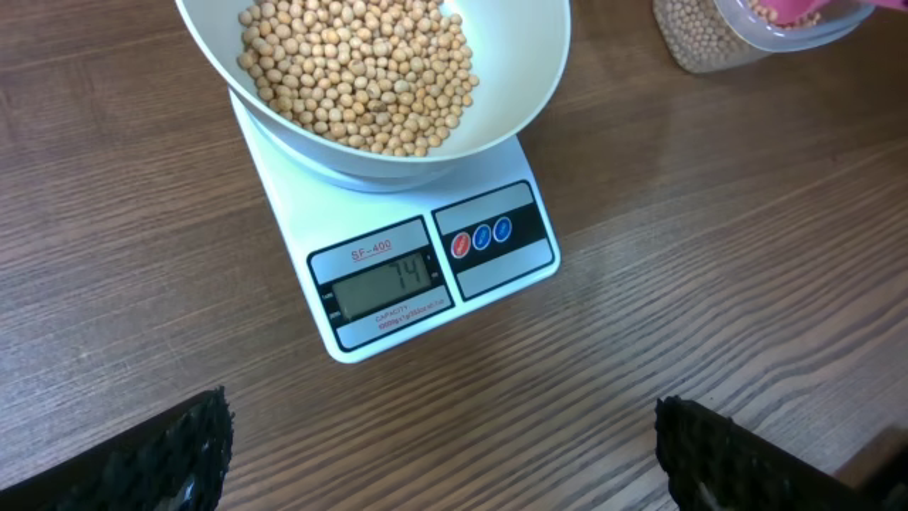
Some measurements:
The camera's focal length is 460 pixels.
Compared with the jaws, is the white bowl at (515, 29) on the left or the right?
Right.

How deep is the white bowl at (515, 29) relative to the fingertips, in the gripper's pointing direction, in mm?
199 mm.

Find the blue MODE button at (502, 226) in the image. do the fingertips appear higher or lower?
Lower.

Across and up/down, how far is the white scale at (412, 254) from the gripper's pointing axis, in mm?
Left: 23 mm and down: 40 mm.

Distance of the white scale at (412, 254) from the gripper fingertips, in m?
0.17 m.

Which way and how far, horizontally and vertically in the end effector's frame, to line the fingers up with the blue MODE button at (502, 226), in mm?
Right: 29 mm and down: 34 mm.

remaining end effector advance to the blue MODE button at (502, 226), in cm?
19 cm.

